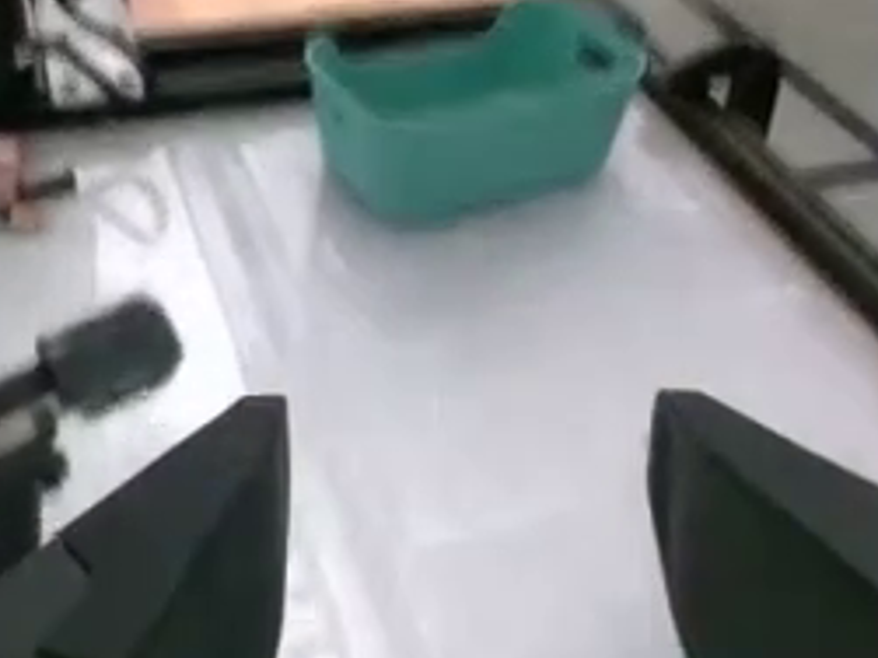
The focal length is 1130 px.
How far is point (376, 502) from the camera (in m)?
0.409
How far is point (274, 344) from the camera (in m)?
0.478
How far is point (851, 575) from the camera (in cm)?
7.0
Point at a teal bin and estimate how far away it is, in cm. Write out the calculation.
Position in the image: (466, 124)
Edge pixels: (320, 139), (637, 82)
Size in pixels = sqrt((637 - 320)^2 + (139 - 82)^2) = 322 px
Physical size ≈ 15.6 cm
Depth = focal length * physical size / size in pixels = 1130 * 15.6 / 322 = 54.7 cm
